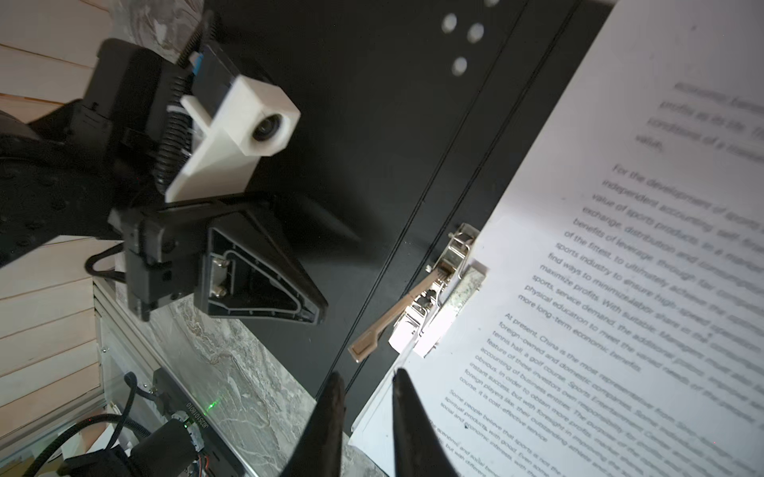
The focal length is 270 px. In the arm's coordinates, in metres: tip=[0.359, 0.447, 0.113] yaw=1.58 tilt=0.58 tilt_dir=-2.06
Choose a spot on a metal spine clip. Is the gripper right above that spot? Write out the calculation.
Metal spine clip: at (438, 297)
Spot straight below the gripper: (430, 291)
Offset right in the picture: about 0.005 m
Offset up in the picture: about -0.002 m
Picture right, in the arm's axes = (cos(yaw), sin(yaw)) = (cos(1.58), sin(1.58)) = (-0.009, 1.000)
Picture up, in the arm's axes = (-sin(yaw), cos(yaw)) = (-1.000, -0.009)
Move = offset right * picture right + offset up * picture up = 0.005 * (-0.009, 1.000) + (-0.002) * (-1.000, -0.009) = (0.002, 0.005) m
New position = tip + move = (0.359, 0.447) + (0.002, 0.005) = (0.361, 0.452) m
Distance to move = sqrt(0.002^2 + 0.005^2) = 0.005 m
Lined up (within 0.02 m)? 0.005 < 0.02, so yes
